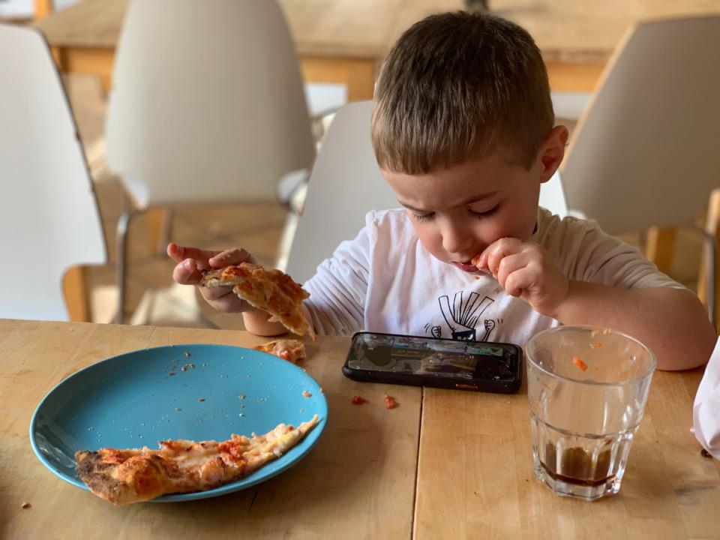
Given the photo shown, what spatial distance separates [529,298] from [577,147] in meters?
1.02

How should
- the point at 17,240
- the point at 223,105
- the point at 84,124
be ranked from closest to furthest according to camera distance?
the point at 17,240, the point at 223,105, the point at 84,124

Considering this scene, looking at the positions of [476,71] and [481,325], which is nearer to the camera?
[476,71]

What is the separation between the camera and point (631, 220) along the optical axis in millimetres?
2072

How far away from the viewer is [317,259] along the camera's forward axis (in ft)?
4.86

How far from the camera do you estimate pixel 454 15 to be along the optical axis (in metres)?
1.01

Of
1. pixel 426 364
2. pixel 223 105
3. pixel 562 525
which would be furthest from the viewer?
pixel 223 105

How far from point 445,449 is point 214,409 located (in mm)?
232

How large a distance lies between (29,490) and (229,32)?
4.93 ft

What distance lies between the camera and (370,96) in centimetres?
213

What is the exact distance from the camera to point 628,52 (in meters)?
1.81

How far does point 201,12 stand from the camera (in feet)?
6.59

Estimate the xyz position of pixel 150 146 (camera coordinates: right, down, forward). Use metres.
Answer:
(-0.52, -0.31, 2.12)

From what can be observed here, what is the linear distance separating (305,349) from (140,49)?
4.29 ft

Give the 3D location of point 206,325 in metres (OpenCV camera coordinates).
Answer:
(-0.46, 0.16, 2.55)

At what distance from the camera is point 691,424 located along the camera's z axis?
823 millimetres

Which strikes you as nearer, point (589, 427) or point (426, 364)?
point (589, 427)

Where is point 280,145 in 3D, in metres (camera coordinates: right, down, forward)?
(-0.20, -0.31, 2.14)

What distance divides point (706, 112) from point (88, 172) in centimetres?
135

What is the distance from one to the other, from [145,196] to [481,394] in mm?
1516

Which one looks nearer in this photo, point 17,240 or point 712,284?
point 17,240

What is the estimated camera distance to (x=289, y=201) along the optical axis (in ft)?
7.36

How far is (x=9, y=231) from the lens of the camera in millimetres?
1741
